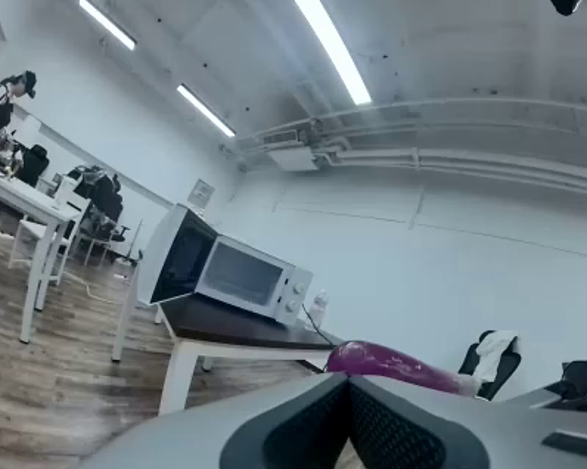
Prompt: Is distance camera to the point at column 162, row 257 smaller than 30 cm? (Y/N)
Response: N.

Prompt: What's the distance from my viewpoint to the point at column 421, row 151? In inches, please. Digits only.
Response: 85.7

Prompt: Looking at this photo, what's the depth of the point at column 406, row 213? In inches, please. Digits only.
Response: 101.2

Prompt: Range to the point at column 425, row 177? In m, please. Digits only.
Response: 2.637

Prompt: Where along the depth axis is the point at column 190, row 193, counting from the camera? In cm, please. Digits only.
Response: 478.7

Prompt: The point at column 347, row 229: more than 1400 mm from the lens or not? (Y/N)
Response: Y.

